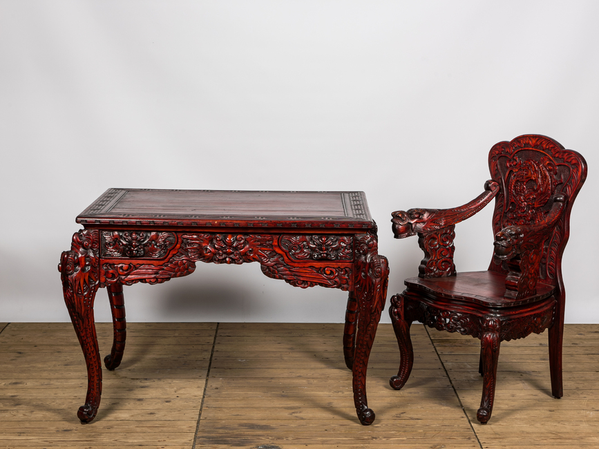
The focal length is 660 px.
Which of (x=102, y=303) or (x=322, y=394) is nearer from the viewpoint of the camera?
(x=322, y=394)

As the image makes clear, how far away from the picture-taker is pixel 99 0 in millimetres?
3720

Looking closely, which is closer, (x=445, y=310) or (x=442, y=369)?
(x=445, y=310)

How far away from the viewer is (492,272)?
3.15m

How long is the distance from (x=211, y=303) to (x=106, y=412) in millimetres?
1255

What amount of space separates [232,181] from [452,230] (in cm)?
144

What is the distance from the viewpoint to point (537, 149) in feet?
9.40

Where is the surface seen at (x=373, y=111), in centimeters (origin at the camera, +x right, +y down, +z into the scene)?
(43, -66, 383)

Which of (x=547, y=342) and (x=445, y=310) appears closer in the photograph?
(x=445, y=310)

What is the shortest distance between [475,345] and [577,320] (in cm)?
86

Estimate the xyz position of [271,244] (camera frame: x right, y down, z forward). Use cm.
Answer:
(-11, 8, 257)

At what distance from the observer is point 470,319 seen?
2677mm

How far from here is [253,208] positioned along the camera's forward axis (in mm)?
2741

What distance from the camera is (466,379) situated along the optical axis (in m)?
3.15

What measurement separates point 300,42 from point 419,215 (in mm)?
1421

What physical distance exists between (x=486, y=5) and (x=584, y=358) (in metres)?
2.02

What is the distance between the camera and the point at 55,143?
3.86 meters

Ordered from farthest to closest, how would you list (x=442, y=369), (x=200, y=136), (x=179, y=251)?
(x=200, y=136) → (x=442, y=369) → (x=179, y=251)

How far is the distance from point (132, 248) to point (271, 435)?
0.92 m

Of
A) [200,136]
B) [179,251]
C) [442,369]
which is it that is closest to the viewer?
[179,251]

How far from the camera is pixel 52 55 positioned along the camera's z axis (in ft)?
12.3

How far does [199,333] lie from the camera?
3774mm

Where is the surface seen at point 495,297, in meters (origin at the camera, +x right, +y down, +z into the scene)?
(0.80, 0.30, 2.68)
